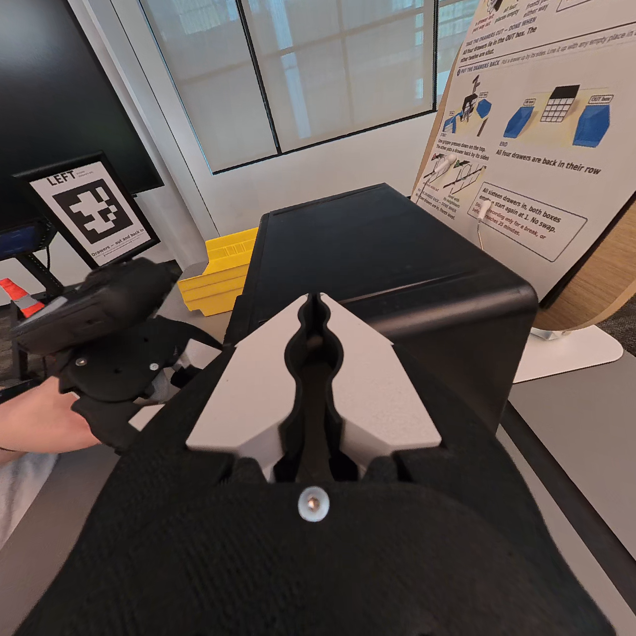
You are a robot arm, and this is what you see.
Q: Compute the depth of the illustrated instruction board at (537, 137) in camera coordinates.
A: 22.4 cm or so.
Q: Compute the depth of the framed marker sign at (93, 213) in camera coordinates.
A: 84.5 cm or so.
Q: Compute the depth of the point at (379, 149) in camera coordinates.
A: 264.9 cm or so.
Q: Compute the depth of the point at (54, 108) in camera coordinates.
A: 114.4 cm or so.
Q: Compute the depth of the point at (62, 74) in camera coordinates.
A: 108.7 cm or so.
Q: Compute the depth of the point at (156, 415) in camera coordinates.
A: 7.1 cm or so.
